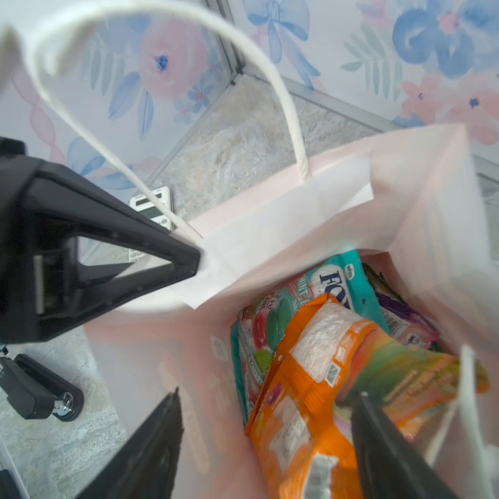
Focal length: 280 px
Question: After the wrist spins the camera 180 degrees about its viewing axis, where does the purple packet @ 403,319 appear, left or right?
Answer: left

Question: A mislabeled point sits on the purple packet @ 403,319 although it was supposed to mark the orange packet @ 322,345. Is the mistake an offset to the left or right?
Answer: right

